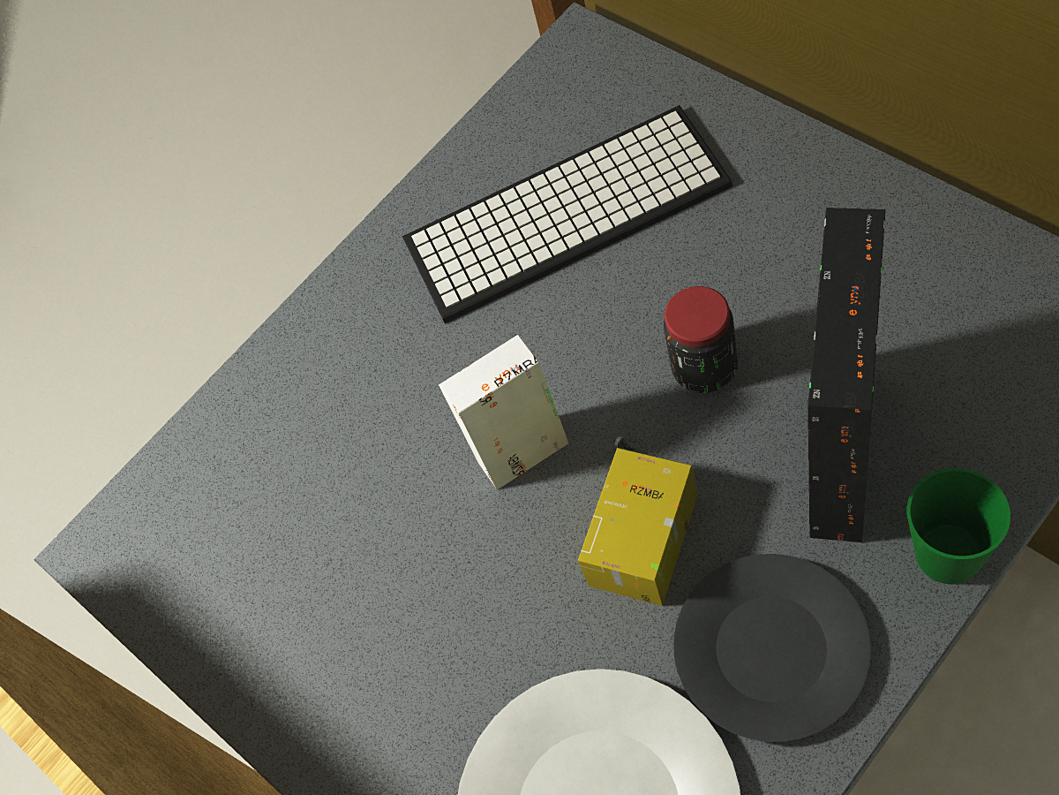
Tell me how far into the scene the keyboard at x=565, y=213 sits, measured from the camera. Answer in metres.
1.50 metres
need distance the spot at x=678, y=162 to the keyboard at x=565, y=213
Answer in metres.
0.14 metres
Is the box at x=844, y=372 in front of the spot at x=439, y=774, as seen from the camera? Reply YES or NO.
YES
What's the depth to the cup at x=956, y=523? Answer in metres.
1.25 metres
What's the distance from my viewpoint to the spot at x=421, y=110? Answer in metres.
2.73 metres
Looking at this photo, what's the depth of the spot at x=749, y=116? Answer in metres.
1.53 metres
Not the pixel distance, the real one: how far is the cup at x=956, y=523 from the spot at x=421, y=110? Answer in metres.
1.75 metres
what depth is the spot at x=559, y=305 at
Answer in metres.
1.46 metres
